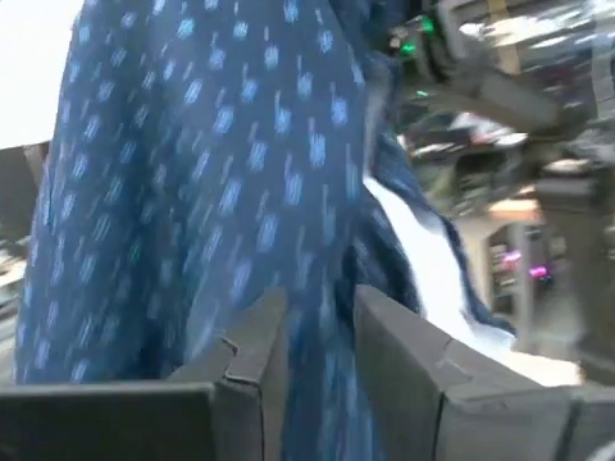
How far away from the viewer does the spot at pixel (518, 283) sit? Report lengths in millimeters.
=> I'd estimate 1902 mm.
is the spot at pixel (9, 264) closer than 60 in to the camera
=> no
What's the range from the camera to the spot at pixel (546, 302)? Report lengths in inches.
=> Somewhere near 84.2 in.
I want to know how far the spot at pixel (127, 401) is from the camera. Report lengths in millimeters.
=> It's 34 mm away.
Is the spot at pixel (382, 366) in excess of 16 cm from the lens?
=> no
